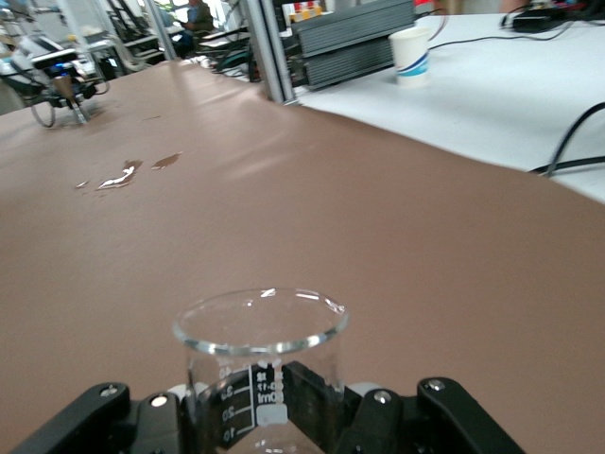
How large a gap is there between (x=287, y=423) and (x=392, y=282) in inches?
7.43

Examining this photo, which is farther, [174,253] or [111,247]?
[111,247]

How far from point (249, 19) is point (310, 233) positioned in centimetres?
44.9

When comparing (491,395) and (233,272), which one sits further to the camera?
(233,272)

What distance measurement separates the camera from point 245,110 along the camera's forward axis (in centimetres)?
72.1

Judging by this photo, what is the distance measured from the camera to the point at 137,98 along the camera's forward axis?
3.538 ft

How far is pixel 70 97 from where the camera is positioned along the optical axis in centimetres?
97.8

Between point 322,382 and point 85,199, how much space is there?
0.554m

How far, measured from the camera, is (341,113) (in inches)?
24.47

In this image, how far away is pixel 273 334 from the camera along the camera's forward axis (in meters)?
0.160

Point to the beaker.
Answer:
[260,365]

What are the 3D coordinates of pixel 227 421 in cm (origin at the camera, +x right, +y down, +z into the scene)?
(-2.1, 5.2, 9.8)

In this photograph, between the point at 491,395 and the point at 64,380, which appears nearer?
the point at 491,395

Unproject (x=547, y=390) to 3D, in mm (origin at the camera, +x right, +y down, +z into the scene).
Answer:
(128, 85, 190)

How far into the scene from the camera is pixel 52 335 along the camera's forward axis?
31.0 centimetres

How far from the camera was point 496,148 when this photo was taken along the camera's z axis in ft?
1.368

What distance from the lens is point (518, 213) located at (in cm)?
30.4

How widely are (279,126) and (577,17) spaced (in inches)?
27.23
